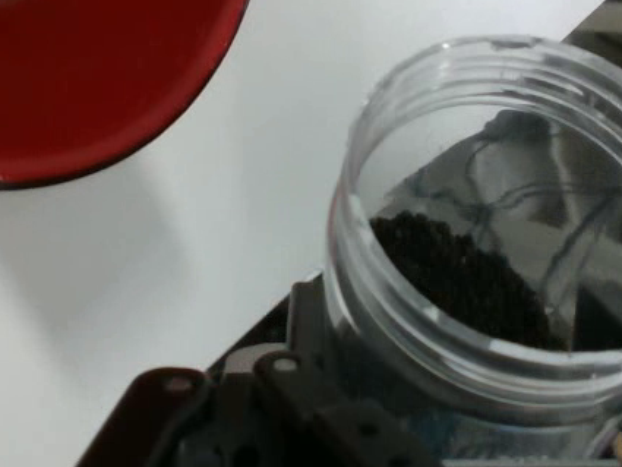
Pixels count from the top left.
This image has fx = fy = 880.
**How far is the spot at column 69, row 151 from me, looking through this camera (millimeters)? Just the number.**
224

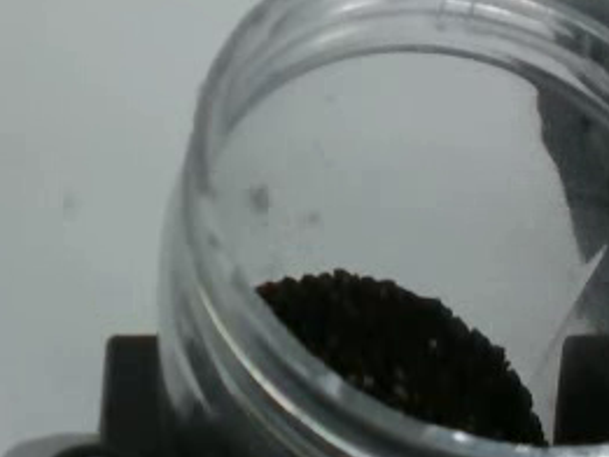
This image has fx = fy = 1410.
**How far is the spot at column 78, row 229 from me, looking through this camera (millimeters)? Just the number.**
440

